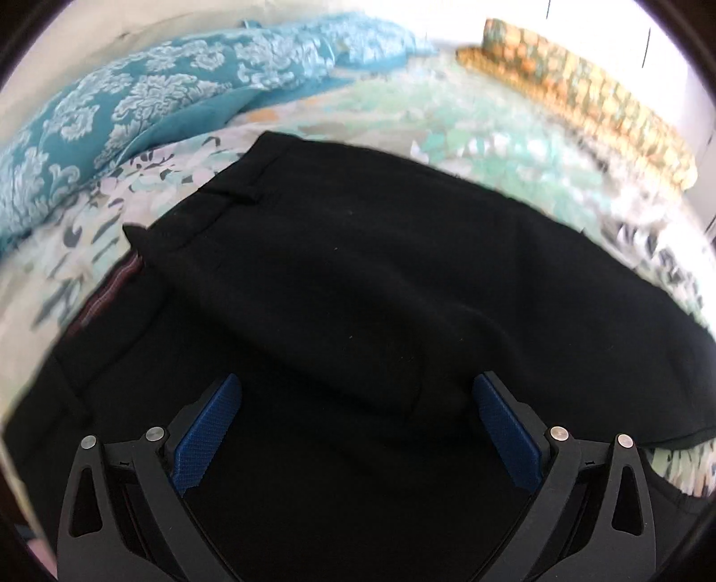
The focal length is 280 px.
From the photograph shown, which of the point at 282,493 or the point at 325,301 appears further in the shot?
the point at 325,301

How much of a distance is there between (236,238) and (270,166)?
0.094 m

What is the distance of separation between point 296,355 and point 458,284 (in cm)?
8.8

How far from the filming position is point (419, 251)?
0.485 ft

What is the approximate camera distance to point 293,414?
0.105 m

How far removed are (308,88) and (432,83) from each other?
9.80 inches

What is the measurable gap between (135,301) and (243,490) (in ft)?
0.406

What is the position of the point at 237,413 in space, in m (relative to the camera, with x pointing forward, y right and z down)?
(0.103, -0.050, 0.050)

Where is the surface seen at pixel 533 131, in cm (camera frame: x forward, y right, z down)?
(33.7, 30.6, -28.3)

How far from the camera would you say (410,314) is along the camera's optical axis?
4.60 inches

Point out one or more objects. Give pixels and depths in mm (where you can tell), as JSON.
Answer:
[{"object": "black pants", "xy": [358, 286], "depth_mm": 126}, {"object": "teal patterned pillow", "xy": [134, 112]}]

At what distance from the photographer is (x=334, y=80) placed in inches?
15.01

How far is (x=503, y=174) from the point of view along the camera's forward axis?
0.820 feet

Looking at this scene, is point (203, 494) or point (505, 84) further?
point (505, 84)

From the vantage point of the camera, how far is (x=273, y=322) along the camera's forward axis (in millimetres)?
118

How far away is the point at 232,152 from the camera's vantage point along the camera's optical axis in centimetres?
24.8

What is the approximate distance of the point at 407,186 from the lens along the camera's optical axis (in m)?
0.191

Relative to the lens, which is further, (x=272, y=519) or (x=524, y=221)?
(x=524, y=221)
